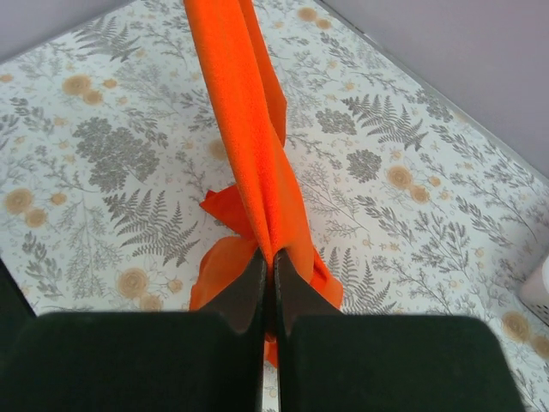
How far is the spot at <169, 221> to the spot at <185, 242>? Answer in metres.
0.041m

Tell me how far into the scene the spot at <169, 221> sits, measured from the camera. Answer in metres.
0.486m

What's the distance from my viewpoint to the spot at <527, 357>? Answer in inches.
17.4in

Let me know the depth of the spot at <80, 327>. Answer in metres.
0.033m

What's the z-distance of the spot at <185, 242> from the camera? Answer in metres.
0.476m

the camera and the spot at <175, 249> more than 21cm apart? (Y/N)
Y

